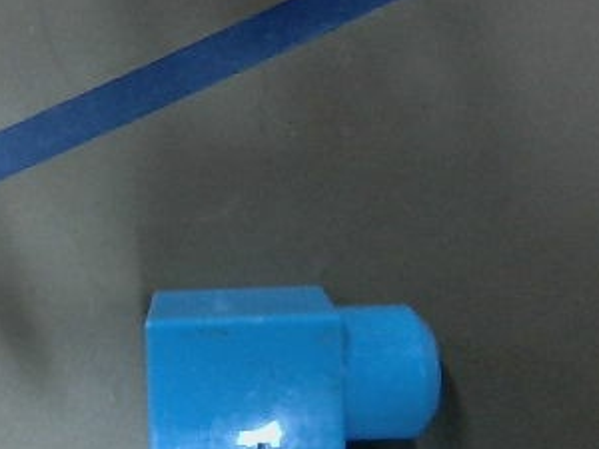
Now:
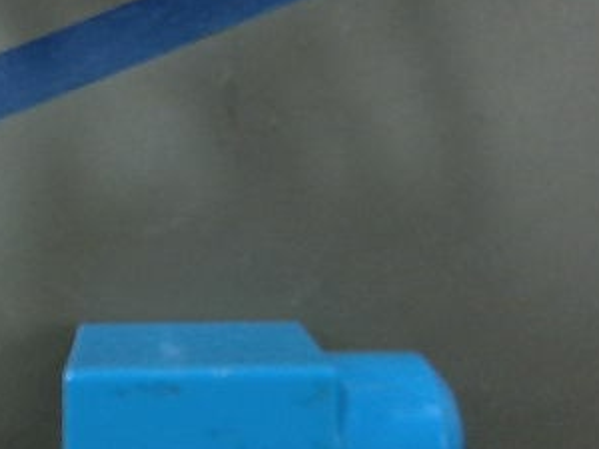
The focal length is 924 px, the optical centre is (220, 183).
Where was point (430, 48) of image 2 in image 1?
[413, 72]
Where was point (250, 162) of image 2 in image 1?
[278, 165]
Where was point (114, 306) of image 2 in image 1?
[180, 277]
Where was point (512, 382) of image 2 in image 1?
[489, 327]
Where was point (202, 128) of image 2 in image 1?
[241, 140]
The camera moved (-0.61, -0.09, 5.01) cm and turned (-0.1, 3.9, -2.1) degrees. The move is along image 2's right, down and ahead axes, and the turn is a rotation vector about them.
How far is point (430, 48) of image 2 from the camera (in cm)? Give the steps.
Same point in image 1: (413, 72)
Lens distortion: small
Without the rotation = (413, 72) rotated by (0.1, -3.9, 2.1) degrees = (352, 78)
Shift in x = 352 − 430 = -78 px
Pixels from centre = 352 − 220 = 132 px
Depth = (focal length × move right − pixels from centre × move ahead) / shift = (924 × (-0.61) − 132 × 5.01) / (-78) = (-563.64 − 661.32) / (-78) = -1224.96 / (-78) = 15.7 cm
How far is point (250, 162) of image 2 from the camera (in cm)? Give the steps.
Same point in image 1: (278, 165)
Lens distortion: small
Without the rotation = (278, 165) rotated by (0.1, -3.9, 2.1) degrees = (216, 164)
Shift in x = 216 − 250 = -34 px
Pixels from centre = 216 − 220 = -4 px
Depth = (focal length × move right − pixels from centre × move ahead) / shift = (924 × (-0.61) − (-4) × 5.01) / (-34) = (-563.64 − (-20.04)) / (-34) = -543.6 / (-34) = 16.0 cm
